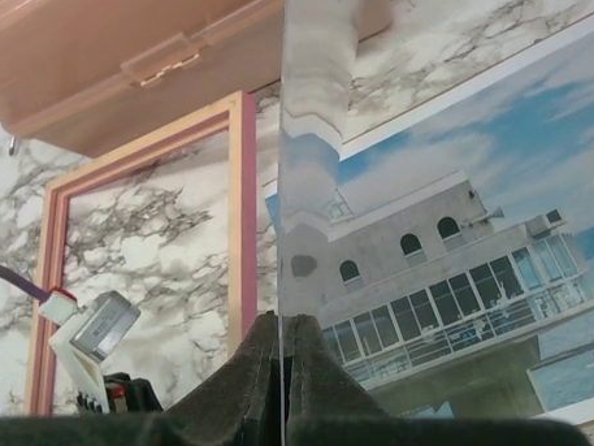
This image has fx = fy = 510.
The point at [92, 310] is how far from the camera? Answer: 31.5 centimetres
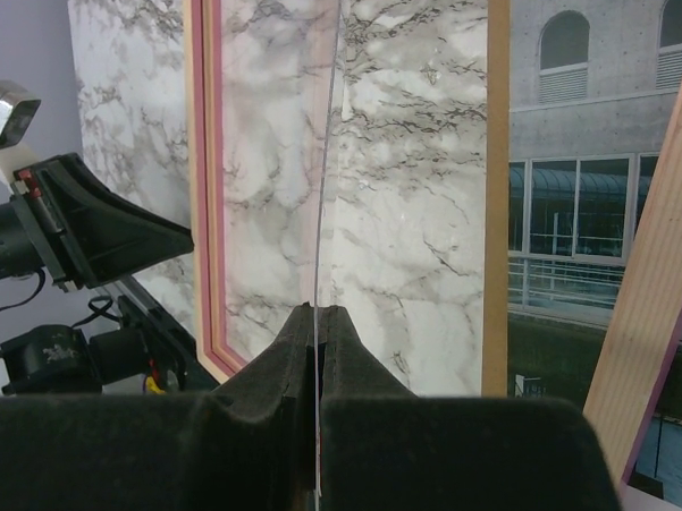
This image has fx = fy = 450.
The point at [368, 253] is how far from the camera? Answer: 25.6 centimetres
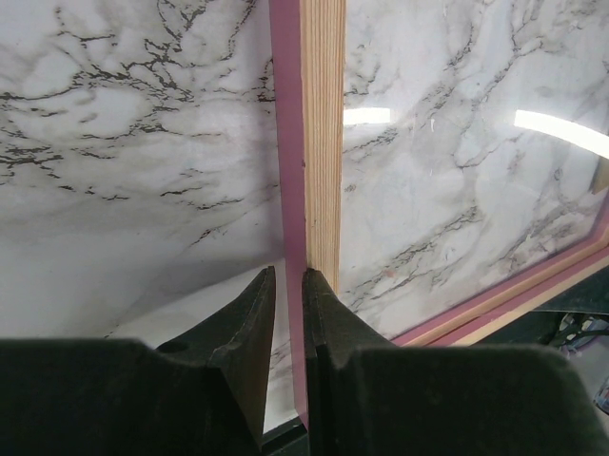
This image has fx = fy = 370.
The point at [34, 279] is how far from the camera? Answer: 11.6 centimetres
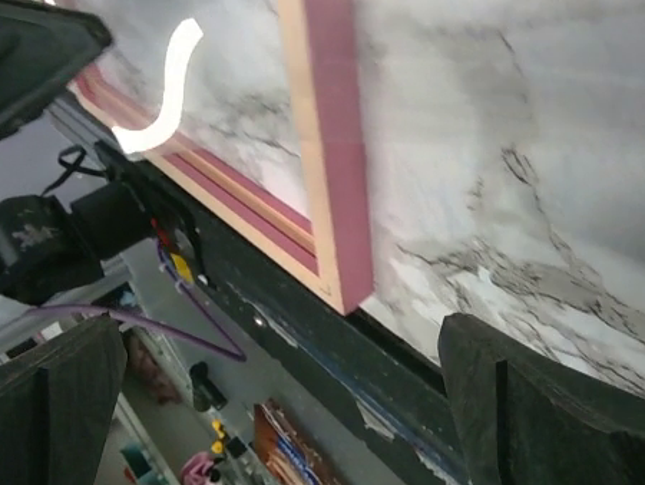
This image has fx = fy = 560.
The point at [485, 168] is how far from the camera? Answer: 17.6 centimetres
